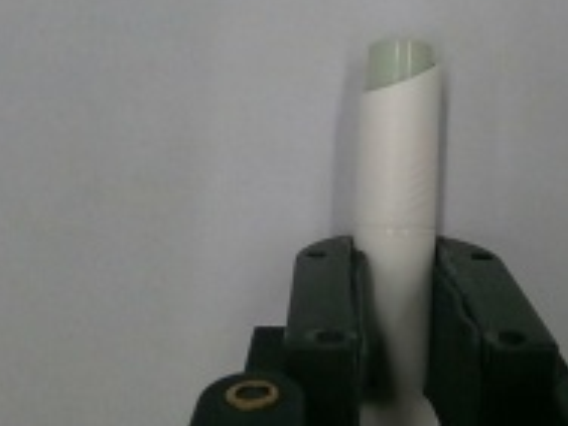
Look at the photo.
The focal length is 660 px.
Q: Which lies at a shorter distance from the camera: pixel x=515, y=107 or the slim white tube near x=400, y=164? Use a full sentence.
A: Of pixel x=515, y=107 and the slim white tube near x=400, y=164, nearest the camera position is the slim white tube near x=400, y=164.
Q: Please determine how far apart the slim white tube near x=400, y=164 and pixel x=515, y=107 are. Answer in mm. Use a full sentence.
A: The straight-line distance between the slim white tube near x=400, y=164 and pixel x=515, y=107 is 34 mm.
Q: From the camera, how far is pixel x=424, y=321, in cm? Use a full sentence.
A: From the viewpoint of this photo, pixel x=424, y=321 is 8.9 cm away.
